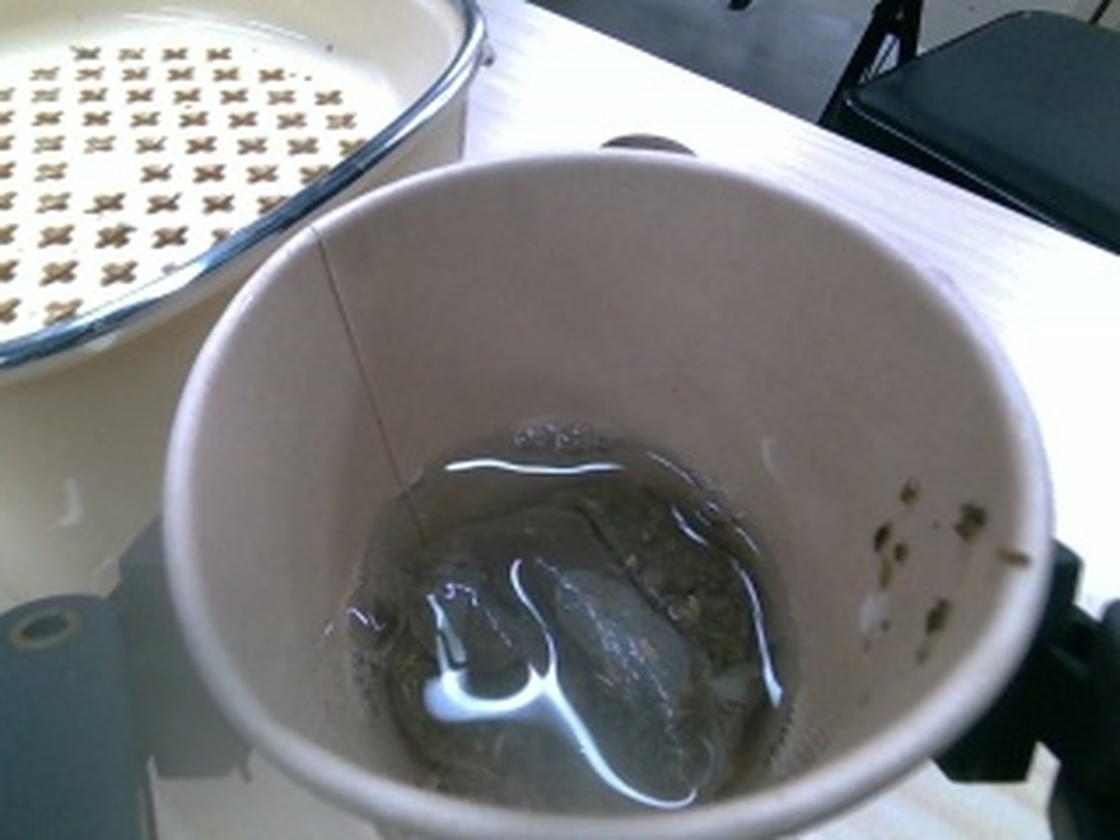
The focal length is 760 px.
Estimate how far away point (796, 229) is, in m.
0.09
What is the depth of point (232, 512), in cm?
7.8
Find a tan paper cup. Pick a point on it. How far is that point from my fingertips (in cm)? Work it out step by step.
Where the fingertips would meet: pixel (548, 463), depth ≈ 11.2 cm
Tan paper cup: pixel (621, 288), depth ≈ 11.1 cm
Ahead = object depth − fingertip depth = 11.1 − 11.2 = -0.1 cm
Right of the fingertips ≈ 1.0 cm
Down from the fingertips ≈ -2.6 cm
Distance = √(ahead² + right² + down²) = √((-0.1)² + 1.0² + (-2.6)²) = 2.8 cm
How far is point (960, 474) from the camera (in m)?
0.07
